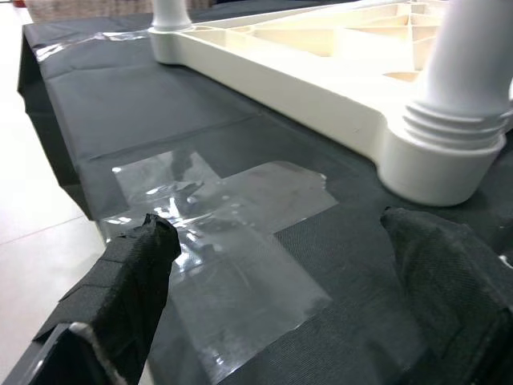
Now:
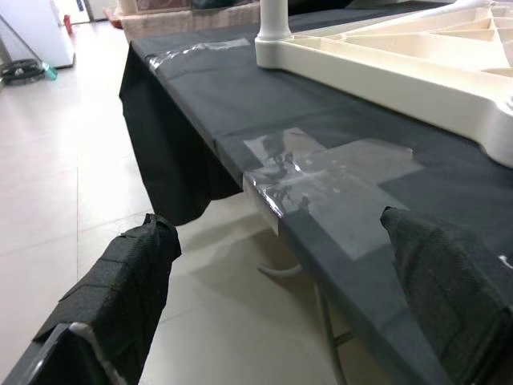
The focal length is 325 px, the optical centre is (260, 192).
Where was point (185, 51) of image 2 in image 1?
[80, 42]
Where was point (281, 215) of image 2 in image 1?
hidden
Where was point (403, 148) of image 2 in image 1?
[315, 175]
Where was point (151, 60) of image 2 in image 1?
[39, 51]
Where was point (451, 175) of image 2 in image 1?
[369, 215]
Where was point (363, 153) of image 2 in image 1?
[265, 183]
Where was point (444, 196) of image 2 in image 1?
[358, 251]
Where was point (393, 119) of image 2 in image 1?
[309, 132]
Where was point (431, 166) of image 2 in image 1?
[346, 201]
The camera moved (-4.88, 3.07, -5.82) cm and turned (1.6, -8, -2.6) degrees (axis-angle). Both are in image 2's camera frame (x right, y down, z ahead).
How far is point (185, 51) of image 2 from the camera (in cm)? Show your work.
Match in image 1: (80, 42)
Lens distortion: small
With the camera's turn undone = (80, 42) rotated by (-1.6, 8, 2.6) degrees = (143, 55)
Disparity in x = 143 − 185 = -42 px
Pixels from centre = 143 − 260 = -117 px
Depth = (focal length × move right − pixels from centre × move ahead) / disparity = (325 × (-4.88) − (-117) × (-5.82)) / (-42) = (-1586 − 680.94) / (-42) = -2266.94 / (-42) = 54.0 cm
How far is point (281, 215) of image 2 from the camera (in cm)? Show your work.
Match in image 1: hidden, so can't triangulate
Depth ≈ 20.0 cm
